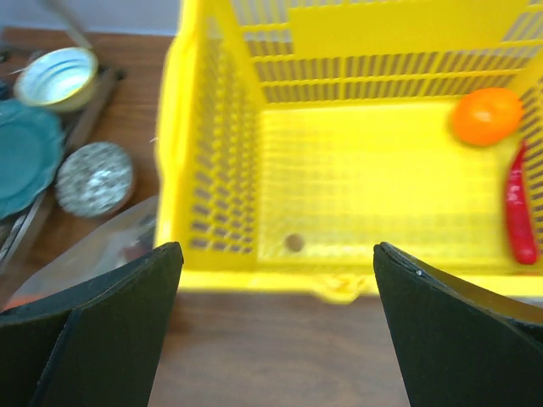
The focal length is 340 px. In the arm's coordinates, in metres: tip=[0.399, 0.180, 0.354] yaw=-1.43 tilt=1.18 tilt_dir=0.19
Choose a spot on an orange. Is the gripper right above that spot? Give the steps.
Orange: at (486, 116)
Spot straight below the gripper: (291, 272)
Gap right in the picture ≈ 0.250 m
Gap up in the picture ≈ 0.221 m
Picture right, in the arm's axes = (cos(yaw), sin(yaw)) = (cos(-1.43), sin(-1.43)) = (0.140, -0.990)
Picture up, in the arm's axes = (-sin(yaw), cos(yaw)) = (0.990, 0.140)
Move = gap right * picture right + gap up * picture up = 0.250 * (0.140, -0.990) + 0.221 * (0.990, 0.140) = (0.254, -0.217) m
Goal = tip + move = (0.399, 0.180) + (0.254, -0.217) = (0.653, -0.037) m
Distance to move = sqrt(0.254^2 + (-0.217)^2) = 0.334 m
Lined up (within 0.02 m)? 0.334 >= 0.02, so no
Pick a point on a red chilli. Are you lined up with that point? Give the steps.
Red chilli: at (519, 212)
Spot straight below the gripper: (291, 272)
Gap right in the picture ≈ 0.282 m
Gap up in the picture ≈ 0.095 m
Picture right, in the arm's axes = (cos(yaw), sin(yaw)) = (cos(-1.43), sin(-1.43)) = (0.140, -0.990)
Picture up, in the arm's axes = (-sin(yaw), cos(yaw)) = (0.990, 0.140)
Move = gap right * picture right + gap up * picture up = 0.282 * (0.140, -0.990) + 0.095 * (0.990, 0.140) = (0.134, -0.266) m
Goal = tip + move = (0.399, 0.180) + (0.134, -0.266) = (0.533, -0.086) m
Distance to move = sqrt(0.134^2 + (-0.266)^2) = 0.298 m
Lined up (within 0.02 m)? 0.298 >= 0.02, so no
